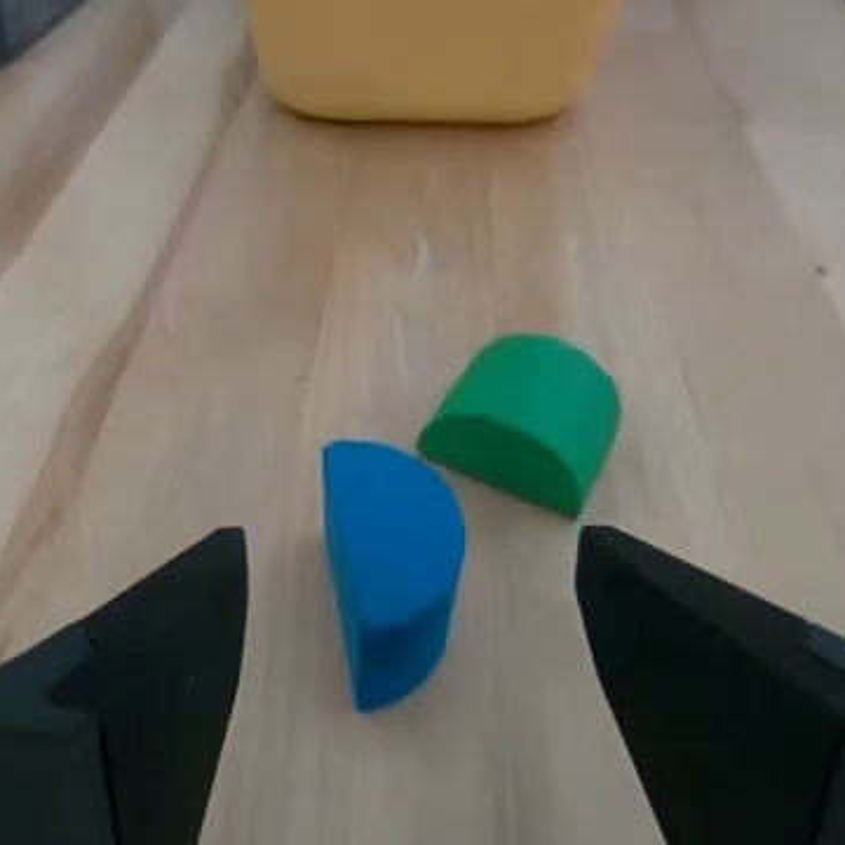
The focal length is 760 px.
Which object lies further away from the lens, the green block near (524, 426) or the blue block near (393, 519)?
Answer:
the green block
